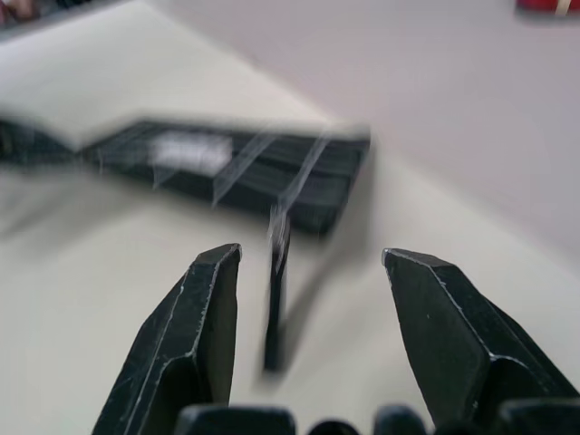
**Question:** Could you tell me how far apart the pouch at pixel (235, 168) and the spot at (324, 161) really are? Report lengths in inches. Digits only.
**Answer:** 2

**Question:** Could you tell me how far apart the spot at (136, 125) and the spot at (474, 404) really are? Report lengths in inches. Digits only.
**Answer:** 12

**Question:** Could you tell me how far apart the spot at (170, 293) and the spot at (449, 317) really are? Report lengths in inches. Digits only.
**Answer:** 2

